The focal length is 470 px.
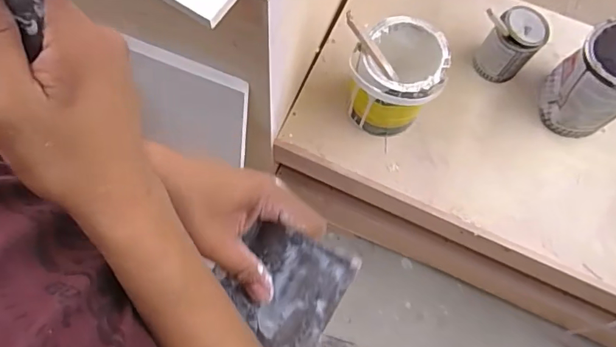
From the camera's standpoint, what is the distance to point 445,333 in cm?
141.3

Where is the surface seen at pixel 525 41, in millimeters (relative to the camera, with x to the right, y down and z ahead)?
(439, -268, 1019)

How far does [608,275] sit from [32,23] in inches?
43.40

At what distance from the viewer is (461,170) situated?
1.05m

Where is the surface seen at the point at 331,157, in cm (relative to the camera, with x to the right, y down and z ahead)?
(5.1, -3.6, 107.4)

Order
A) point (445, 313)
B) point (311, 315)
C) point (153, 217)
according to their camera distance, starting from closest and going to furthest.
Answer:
point (153, 217) → point (311, 315) → point (445, 313)

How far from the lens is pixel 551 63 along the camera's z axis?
1.15 m

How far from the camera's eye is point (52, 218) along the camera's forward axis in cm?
27.6

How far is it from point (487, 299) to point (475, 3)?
818 millimetres

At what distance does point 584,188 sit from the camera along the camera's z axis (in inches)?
42.25

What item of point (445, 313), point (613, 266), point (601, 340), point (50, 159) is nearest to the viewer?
point (50, 159)

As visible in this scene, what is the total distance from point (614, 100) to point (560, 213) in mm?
243

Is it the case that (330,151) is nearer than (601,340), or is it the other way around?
(330,151)

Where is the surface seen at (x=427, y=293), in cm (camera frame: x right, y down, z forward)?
(35.3, 36.0, 142.5)

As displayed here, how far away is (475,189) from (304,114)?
40.9 centimetres

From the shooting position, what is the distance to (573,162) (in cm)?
109.3

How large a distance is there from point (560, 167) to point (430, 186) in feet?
0.95

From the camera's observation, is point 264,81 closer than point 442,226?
Yes

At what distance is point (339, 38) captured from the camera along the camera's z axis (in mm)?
1162

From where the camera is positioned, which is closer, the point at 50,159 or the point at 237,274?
the point at 50,159

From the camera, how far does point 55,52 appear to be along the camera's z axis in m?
0.21

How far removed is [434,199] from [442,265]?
0.41m

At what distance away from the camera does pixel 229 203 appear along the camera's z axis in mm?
326
